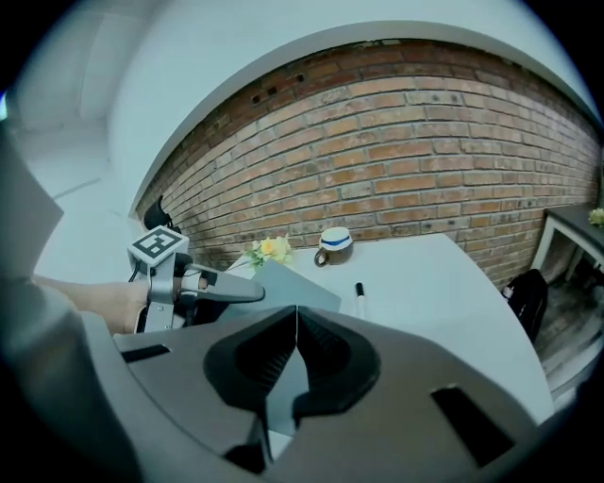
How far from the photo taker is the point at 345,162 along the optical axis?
1.509ft

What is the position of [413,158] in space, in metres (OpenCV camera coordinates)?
(0.389, -0.272, 0.372)

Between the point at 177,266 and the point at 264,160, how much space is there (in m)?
0.541

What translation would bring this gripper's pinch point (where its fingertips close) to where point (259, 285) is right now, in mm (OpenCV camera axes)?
(-46, 9, 71)

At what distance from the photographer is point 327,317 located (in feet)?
0.275

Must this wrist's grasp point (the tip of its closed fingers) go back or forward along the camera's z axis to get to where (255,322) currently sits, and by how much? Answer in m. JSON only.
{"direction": "back", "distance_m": 0.029}

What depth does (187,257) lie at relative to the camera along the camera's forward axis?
152 millimetres

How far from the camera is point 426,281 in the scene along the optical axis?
0.792 ft

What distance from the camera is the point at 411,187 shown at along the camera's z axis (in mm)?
416

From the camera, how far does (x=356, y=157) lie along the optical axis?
0.440 meters

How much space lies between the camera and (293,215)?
0.618 metres

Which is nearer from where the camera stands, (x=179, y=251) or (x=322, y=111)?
(x=179, y=251)

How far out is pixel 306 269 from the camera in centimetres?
42.2

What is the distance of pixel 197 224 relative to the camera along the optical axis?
88.6 centimetres

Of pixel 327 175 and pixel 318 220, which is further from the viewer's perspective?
pixel 318 220

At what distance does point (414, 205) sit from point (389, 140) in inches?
9.81

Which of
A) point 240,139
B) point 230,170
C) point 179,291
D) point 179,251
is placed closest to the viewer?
point 179,291

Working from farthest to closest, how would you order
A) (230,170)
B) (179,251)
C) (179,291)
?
(230,170) > (179,251) > (179,291)

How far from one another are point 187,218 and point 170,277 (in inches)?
42.21

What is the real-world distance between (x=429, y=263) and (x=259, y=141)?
71.6cm

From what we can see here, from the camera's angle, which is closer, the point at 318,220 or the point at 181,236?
the point at 181,236

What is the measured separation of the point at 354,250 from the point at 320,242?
122mm

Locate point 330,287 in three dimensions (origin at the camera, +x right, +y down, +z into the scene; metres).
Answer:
(0.074, 0.118, 0.325)

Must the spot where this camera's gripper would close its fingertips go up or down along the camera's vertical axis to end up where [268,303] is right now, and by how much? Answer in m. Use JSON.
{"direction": "down", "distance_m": 0.033}

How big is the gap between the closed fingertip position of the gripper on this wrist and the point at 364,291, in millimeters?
238

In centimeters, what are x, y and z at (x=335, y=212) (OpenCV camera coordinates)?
(14.2, -10.0, 55.4)

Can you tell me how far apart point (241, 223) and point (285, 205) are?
29.1 centimetres
